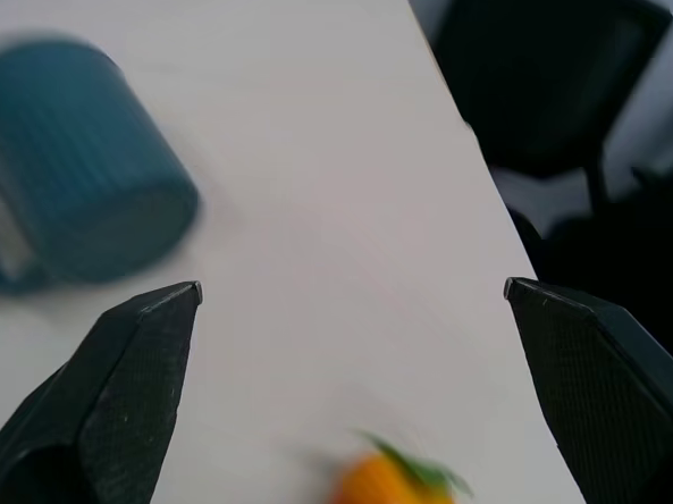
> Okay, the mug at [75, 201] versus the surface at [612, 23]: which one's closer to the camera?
The mug at [75, 201]
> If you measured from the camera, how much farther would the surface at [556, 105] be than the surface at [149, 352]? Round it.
82 cm
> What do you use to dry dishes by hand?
A dish towel
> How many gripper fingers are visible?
Two gripper fingers are visible.
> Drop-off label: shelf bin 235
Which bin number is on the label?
Bin 235
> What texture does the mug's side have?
The mug's side has fine ridges running along it.
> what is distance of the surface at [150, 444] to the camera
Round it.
7 cm
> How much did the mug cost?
I can't tell the mug's price from the photo.
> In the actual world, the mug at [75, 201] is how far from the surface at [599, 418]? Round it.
19 cm
